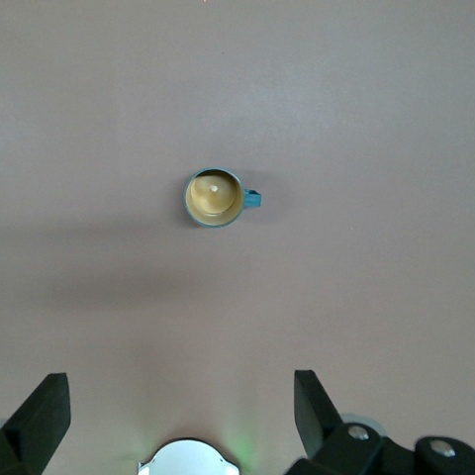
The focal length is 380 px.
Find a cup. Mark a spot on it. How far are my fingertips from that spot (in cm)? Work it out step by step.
Where the fingertips would meet: pixel (182, 378), depth ~ 16.4 cm
Cup: pixel (217, 197), depth ~ 59.1 cm
Ahead = object depth - fingertip depth = 59.1 - 16.4 = 42.7 cm
Right of the fingertips ~ 2.6 cm
Down from the fingertips ~ -12.4 cm
Total distance = sqrt(ahead**2 + right**2 + down**2) = sqrt(42.7**2 + 2.6**2 + (-12.4)**2) = 44.5 cm
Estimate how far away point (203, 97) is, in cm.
57.8
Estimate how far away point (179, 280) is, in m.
0.64
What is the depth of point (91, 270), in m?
0.64
